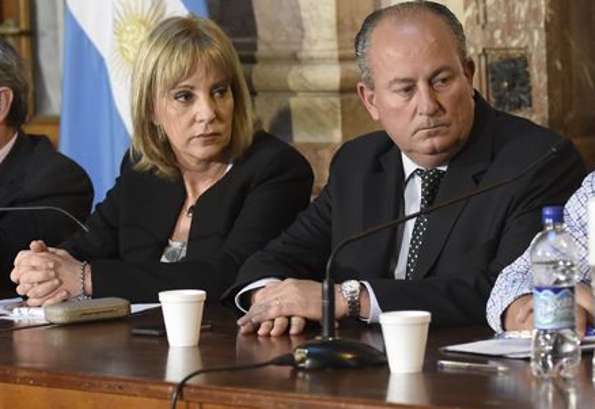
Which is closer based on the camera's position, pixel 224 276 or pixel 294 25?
pixel 224 276

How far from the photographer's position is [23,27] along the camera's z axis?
13.8 meters

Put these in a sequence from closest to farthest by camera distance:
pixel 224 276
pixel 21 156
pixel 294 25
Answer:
pixel 224 276 → pixel 21 156 → pixel 294 25

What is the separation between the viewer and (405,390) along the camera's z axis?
190 inches

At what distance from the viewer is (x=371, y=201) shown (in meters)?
7.17

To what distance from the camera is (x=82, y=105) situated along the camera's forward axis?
11378mm

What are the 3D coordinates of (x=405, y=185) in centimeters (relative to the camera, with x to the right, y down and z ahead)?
(24, -4, 715)

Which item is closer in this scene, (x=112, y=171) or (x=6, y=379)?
(x=6, y=379)

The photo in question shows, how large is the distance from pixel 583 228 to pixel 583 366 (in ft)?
3.81

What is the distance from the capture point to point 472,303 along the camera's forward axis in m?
6.42

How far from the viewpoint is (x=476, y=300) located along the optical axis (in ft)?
21.1

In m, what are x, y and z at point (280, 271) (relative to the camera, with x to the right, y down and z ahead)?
(-0.04, 0.14, 7.15)

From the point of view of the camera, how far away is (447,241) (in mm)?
6831

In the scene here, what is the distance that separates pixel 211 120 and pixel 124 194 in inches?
19.5

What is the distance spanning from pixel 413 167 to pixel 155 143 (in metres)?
1.24

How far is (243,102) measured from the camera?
8.07 meters

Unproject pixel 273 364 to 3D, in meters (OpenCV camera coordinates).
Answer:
(-0.04, 0.26, 5.42)

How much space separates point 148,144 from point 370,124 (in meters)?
2.59

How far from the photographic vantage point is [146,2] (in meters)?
11.1

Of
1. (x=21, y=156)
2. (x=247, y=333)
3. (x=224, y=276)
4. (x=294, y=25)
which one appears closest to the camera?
(x=247, y=333)

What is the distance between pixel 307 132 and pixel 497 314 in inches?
187

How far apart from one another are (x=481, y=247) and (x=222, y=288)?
3.29 ft
